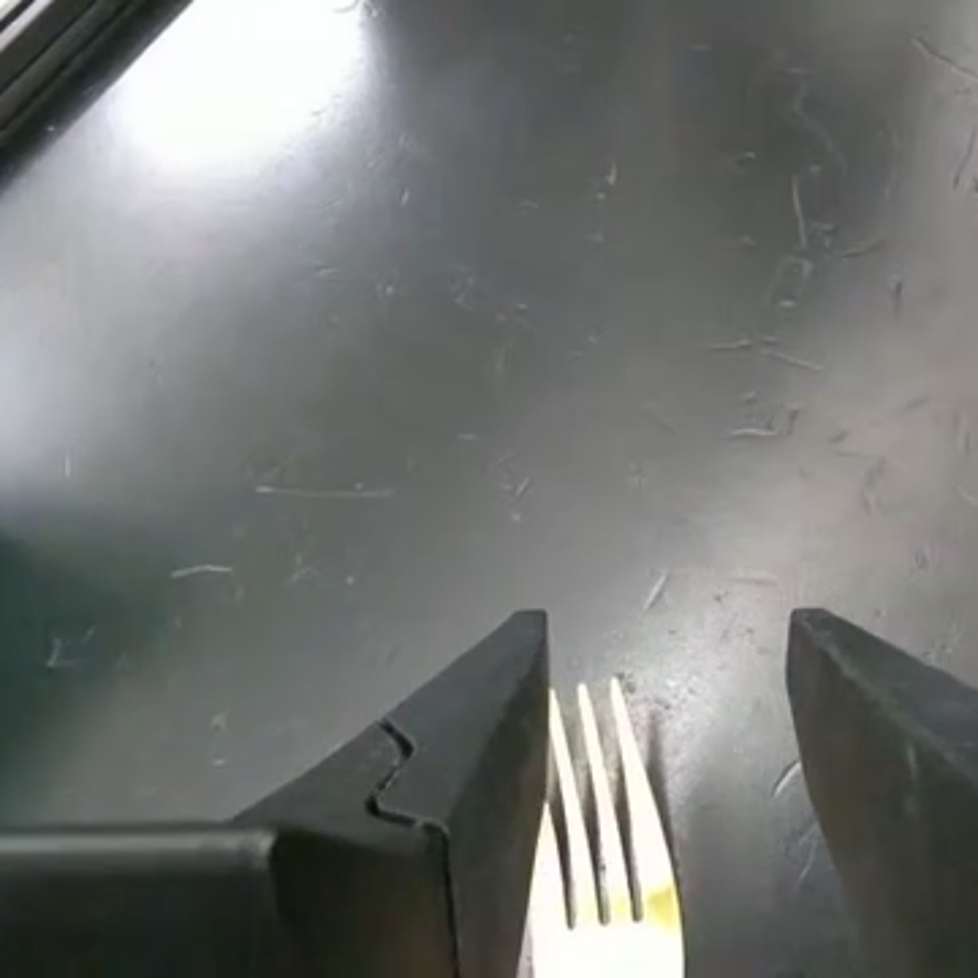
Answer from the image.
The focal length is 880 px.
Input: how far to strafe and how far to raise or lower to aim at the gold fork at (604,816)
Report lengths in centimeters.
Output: left: 0.7 cm, then down: 5.9 cm
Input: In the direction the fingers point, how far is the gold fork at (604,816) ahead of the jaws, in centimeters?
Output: 4.0 cm
